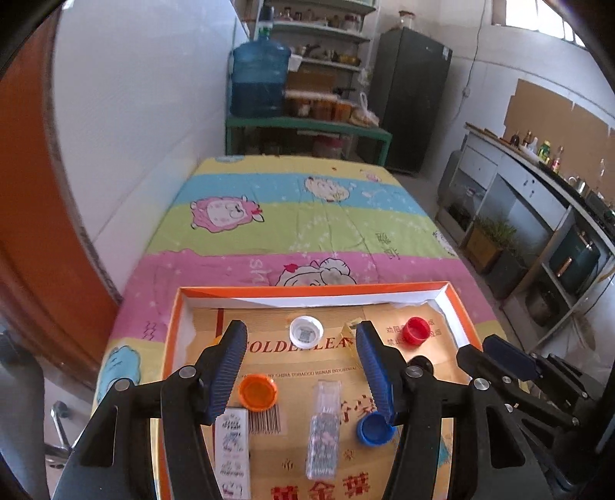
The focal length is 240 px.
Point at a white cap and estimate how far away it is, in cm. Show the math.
Location: (306, 331)
Opposite edges: (289, 332), (323, 332)
Apparent size = 323 - 289 = 34 px
Actual size ≈ 3.1 cm
Depth = focal length × actual size / apparent size = 240 × 3.1 / 34 = 21.9 cm
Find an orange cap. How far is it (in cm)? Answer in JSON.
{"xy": [257, 392], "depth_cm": 16.3}
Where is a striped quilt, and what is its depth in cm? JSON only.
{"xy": [292, 215], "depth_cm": 36.5}
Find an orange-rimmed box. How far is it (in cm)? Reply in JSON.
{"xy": [175, 330], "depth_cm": 17.6}
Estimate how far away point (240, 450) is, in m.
0.125
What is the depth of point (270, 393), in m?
0.164
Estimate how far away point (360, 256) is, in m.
0.313
